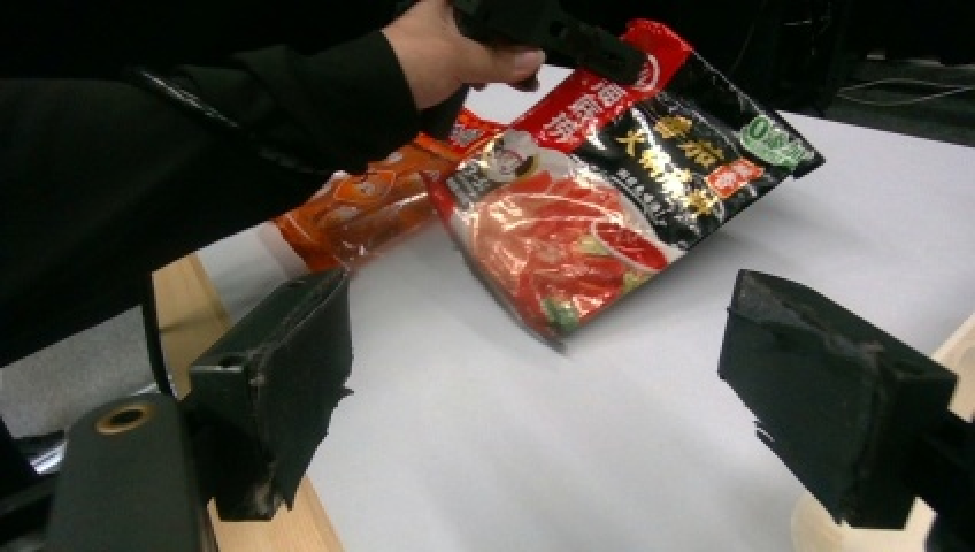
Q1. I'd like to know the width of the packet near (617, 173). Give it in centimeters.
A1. ~19.9 centimeters

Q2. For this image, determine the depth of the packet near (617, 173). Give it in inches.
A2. ~12.6 inches

